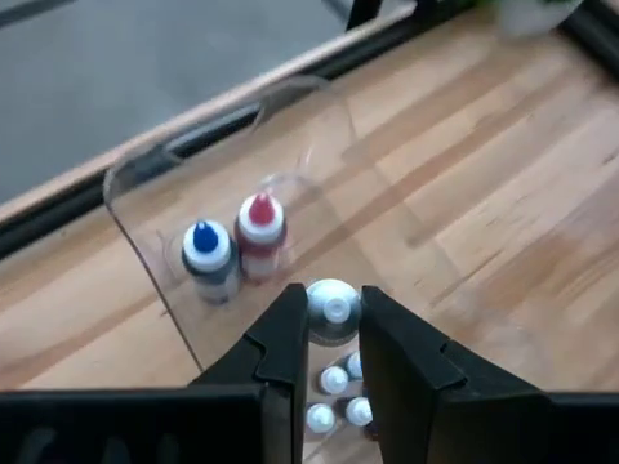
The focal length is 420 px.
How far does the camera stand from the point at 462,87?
44.7 centimetres

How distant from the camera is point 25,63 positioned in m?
1.33

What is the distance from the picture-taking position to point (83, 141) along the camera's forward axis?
125.1 cm

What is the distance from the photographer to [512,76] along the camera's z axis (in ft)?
1.51

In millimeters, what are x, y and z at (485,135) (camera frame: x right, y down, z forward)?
(179, -98, 426)

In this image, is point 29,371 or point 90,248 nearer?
point 29,371

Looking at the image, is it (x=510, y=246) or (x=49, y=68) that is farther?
(x=49, y=68)

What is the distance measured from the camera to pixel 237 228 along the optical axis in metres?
0.27

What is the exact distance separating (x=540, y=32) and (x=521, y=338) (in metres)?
0.35

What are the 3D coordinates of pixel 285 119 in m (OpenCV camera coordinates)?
(-0.023, -0.109, 0.403)

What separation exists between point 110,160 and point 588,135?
0.48m

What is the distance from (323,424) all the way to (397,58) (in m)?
0.37

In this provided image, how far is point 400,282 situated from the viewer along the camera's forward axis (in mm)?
357

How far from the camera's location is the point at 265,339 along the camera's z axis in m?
0.07

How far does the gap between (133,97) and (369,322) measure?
56.67 inches

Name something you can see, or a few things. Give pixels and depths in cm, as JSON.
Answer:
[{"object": "red-capped bottle", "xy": [259, 232], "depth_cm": 26.4}, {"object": "blue-capped bottle", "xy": [205, 251], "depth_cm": 24.6}]

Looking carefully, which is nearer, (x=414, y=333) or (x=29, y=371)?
(x=414, y=333)

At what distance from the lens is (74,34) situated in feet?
4.58
